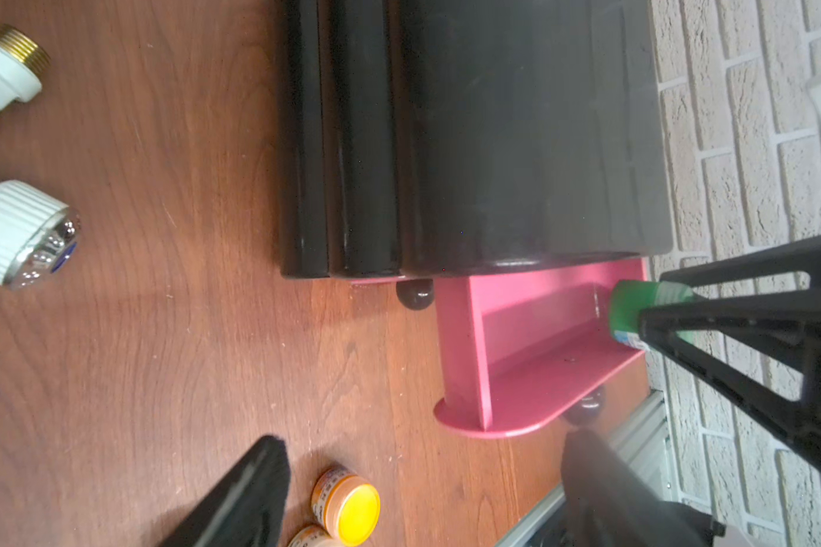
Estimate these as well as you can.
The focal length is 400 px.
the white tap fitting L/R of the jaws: left
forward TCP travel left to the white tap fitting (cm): 7
